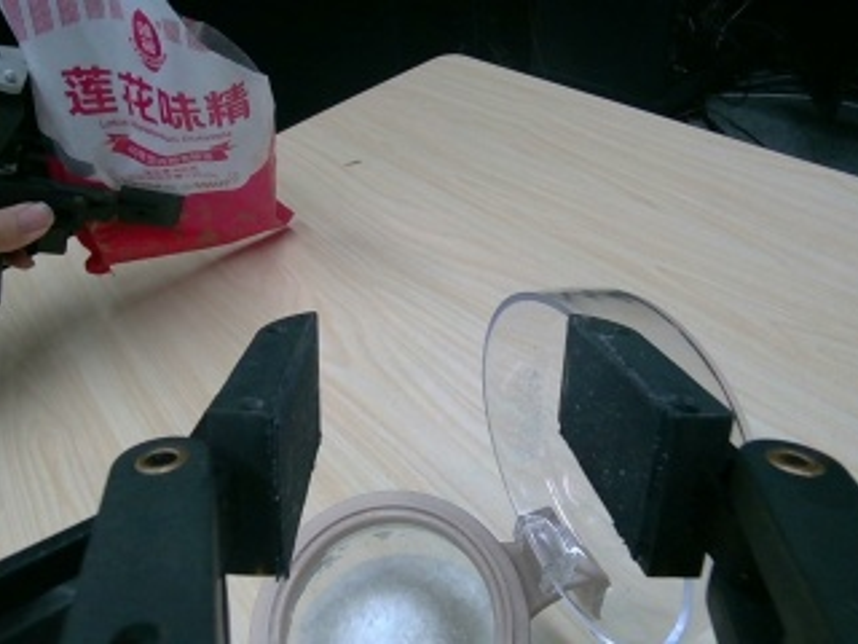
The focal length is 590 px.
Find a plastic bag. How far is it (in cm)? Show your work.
Location: (154, 111)
Endpoints: (55, 142), (259, 75)
Size in the image = √((259 − 55)² + (142 − 75)²) = 215 px
Real size ≈ 12.2 cm
Depth = focal length × real size / size in the image = 590 × 12.2 / 215 = 33.5 cm
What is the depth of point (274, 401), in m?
0.073
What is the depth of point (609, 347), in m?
0.087
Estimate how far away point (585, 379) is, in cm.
9.1
